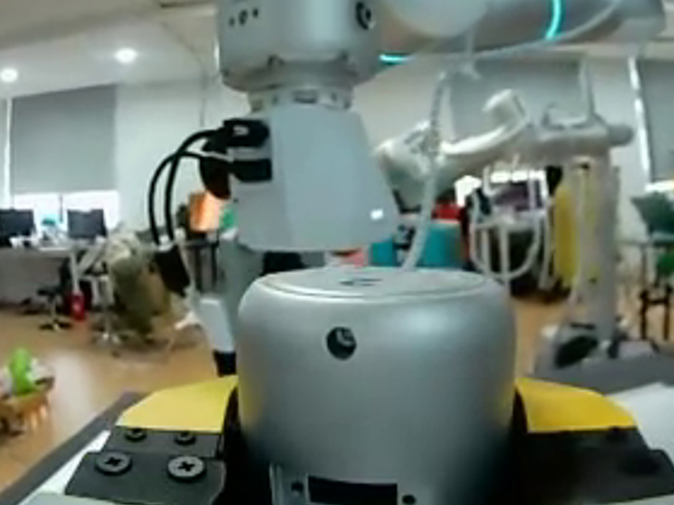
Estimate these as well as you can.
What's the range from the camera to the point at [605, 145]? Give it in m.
1.70
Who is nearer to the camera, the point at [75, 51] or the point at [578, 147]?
point at [578, 147]
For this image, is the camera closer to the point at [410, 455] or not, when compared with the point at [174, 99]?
yep
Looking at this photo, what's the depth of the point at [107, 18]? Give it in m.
3.50
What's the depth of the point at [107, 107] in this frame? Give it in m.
4.86
